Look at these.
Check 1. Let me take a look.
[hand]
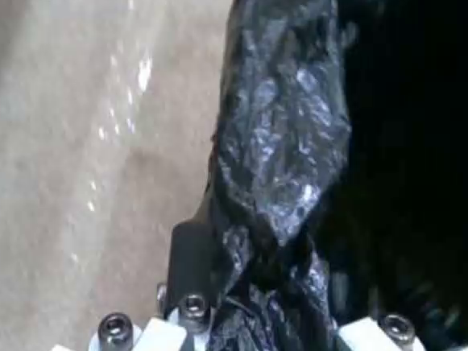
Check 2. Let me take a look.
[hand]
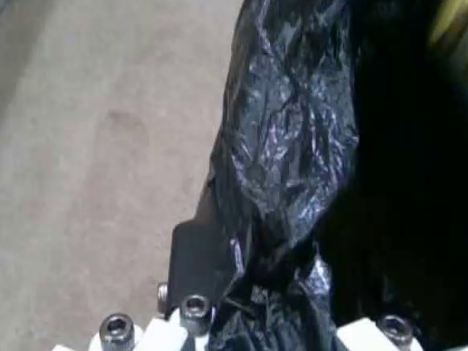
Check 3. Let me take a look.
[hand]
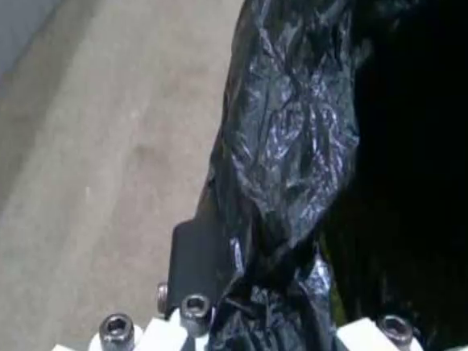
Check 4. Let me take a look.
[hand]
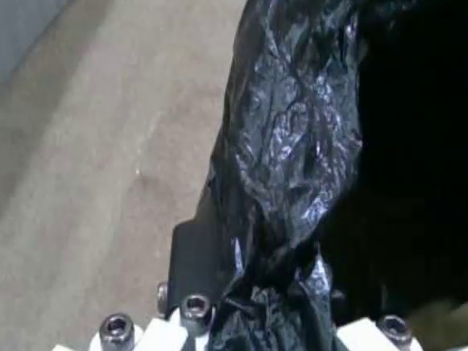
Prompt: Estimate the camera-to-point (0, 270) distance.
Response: Approximately 43.8 centimeters.

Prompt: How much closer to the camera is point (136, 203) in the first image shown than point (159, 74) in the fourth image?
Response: 24.1 centimeters.

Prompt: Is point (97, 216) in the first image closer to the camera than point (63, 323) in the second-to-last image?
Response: Yep.

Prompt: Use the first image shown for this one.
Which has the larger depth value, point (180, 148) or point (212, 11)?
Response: Point (212, 11).

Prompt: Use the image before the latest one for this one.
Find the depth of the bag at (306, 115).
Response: Approximately 11.0 centimeters.

